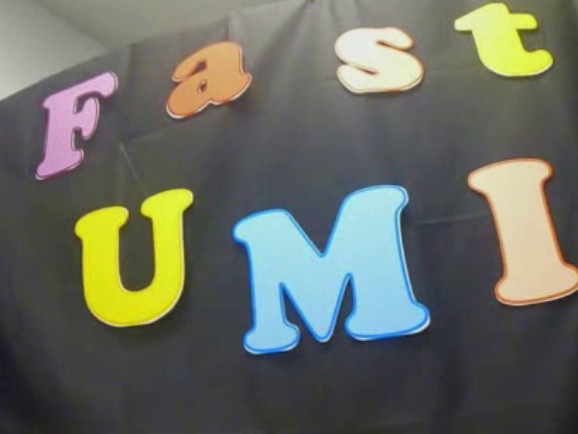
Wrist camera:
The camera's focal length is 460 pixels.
The vector from the surface at (443, 16) to the surface at (199, 402) has a length of 1.22 metres.
Between the surface at (149, 207) and the surface at (533, 376), the lens is nearest to the surface at (533, 376).
Out of the surface at (443, 16) and the surface at (508, 174), the one further from the camera is the surface at (443, 16).
The surface at (199, 402) sits 0.85 metres from the camera.
The camera is separated from the surface at (526, 368) by 0.70 metres.
Seen from the camera, the surface at (88, 382) lies at a depth of 0.93 metres.
